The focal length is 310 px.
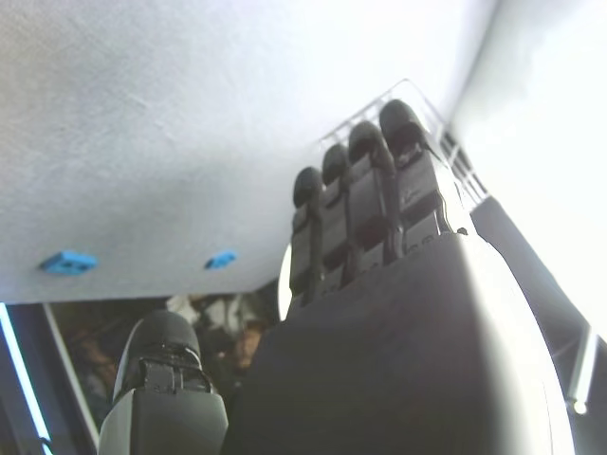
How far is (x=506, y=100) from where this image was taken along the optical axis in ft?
1.39

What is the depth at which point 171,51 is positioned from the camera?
0.19 metres

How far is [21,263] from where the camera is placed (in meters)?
0.28

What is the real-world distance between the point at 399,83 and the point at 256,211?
0.25m

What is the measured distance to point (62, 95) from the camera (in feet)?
0.57

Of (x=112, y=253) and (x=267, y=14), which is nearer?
(x=267, y=14)

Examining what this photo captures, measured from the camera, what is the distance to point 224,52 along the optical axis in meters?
0.21

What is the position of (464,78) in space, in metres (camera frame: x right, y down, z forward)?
(0.201, -0.237, 0.449)

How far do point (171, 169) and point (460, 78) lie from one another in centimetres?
40.4

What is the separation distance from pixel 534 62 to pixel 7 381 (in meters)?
0.83

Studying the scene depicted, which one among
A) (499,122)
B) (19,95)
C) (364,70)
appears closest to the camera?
(19,95)

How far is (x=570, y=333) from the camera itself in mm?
606

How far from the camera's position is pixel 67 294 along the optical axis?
371 mm

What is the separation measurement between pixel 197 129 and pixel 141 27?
0.303 ft

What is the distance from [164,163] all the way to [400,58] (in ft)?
0.84

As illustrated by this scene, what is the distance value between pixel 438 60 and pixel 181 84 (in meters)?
0.30

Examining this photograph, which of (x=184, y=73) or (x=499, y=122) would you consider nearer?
(x=184, y=73)

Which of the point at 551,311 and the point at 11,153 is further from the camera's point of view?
the point at 551,311

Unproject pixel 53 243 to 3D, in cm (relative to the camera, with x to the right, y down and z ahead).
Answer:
(-24.5, 0.1, 27.9)

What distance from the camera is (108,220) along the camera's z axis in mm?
295

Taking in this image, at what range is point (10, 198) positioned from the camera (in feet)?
0.70

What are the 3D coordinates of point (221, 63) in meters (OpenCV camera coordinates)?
(-0.071, -0.124, 0.214)

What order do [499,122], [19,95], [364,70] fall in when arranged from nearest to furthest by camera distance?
1. [19,95]
2. [364,70]
3. [499,122]
